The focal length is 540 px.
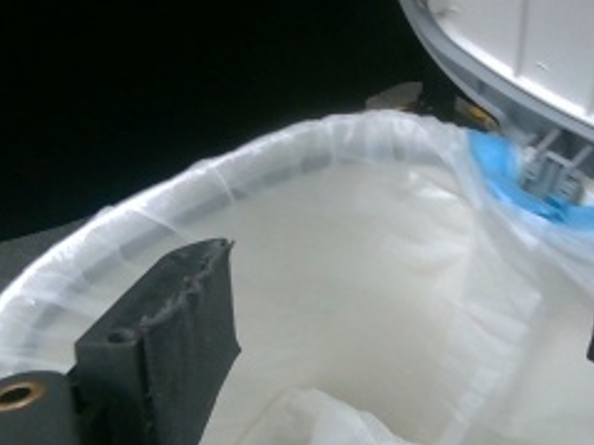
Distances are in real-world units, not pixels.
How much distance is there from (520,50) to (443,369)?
175 mm

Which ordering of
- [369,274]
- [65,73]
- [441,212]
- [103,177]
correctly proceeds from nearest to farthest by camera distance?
[441,212], [369,274], [65,73], [103,177]

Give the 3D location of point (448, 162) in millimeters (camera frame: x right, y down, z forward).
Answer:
(66, -26, 228)

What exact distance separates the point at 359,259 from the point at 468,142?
0.288 ft

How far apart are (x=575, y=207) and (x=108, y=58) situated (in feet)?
1.54

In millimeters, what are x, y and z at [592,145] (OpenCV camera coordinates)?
(110, -29, 189)

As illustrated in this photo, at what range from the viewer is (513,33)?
19.4 centimetres

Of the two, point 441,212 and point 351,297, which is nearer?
point 441,212

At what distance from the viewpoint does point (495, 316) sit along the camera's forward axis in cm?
24.5

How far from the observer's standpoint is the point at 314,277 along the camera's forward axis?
0.905 feet

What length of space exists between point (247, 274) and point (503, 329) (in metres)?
0.12

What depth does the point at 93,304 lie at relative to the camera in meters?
0.20

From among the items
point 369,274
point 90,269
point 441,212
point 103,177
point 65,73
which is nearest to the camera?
point 90,269

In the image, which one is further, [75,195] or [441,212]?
[75,195]

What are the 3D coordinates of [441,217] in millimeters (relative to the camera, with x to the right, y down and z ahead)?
(69, -2, 253)

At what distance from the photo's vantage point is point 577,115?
0.616ft

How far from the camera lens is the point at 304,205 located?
0.25 m

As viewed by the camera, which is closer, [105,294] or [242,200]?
[105,294]

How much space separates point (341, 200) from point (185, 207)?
0.08 m

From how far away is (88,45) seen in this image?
0.52 m

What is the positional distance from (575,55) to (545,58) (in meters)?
0.01

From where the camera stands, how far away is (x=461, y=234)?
0.25 meters

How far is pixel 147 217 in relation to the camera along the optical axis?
0.672 ft
